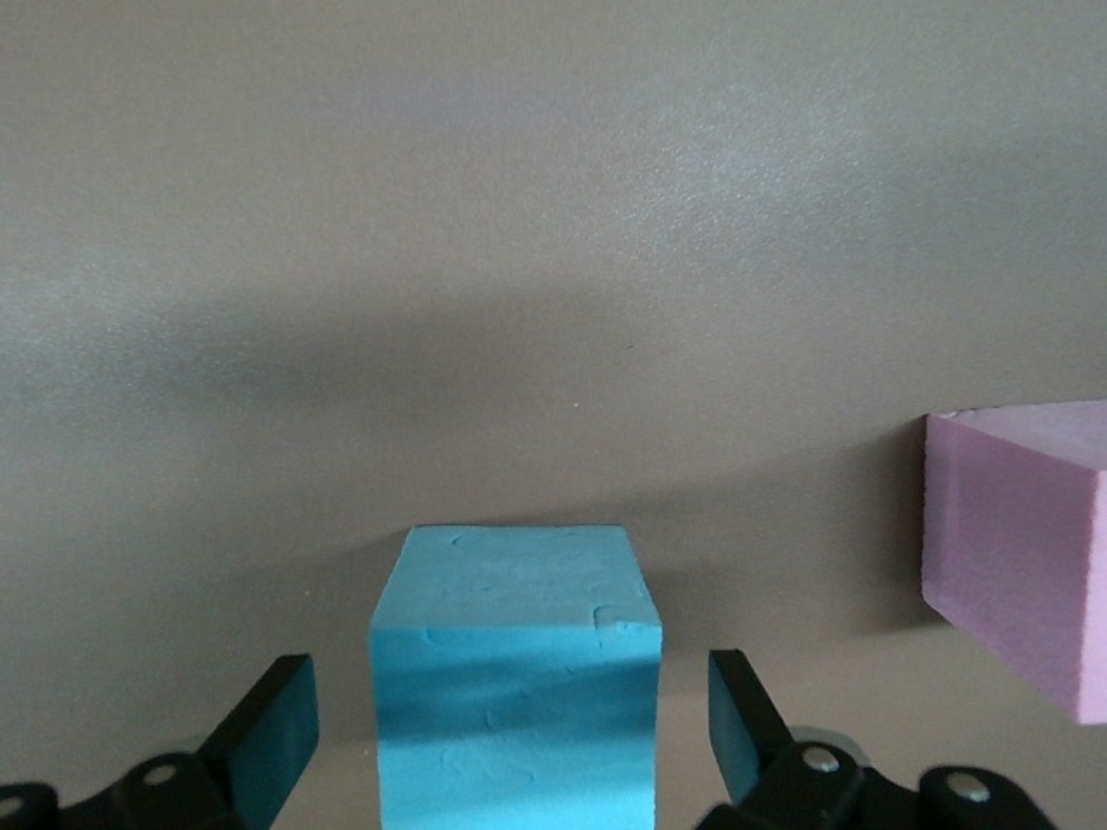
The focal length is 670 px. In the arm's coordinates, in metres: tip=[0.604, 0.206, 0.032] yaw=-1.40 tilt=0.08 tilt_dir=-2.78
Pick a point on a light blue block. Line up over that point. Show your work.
Light blue block: at (518, 676)
Where the gripper would land: (513, 661)
Offset right in the picture ≈ 0.002 m
Offset up in the picture ≈ 0.011 m (measured in the arm's xy plane; from this camera angle, the point appears below the landing spot)
Picture right, in the arm's axes = (cos(yaw), sin(yaw)) = (cos(-1.40), sin(-1.40)) = (0.170, -0.985)
Picture up, in the arm's axes = (-sin(yaw), cos(yaw)) = (0.985, 0.170)
Move = offset right × picture right + offset up × picture up = 0.002 × (0.170, -0.985) + 0.011 × (0.985, 0.170) = (0.011, 0.000) m
Target = tip + move = (0.604, 0.206) + (0.011, 0.000) = (0.615, 0.206) m
Distance to move = √(0.011² + 0.000²) = 0.011 m
Lined up before the move (within 0.02 m)? 0.011 < 0.02, so yes
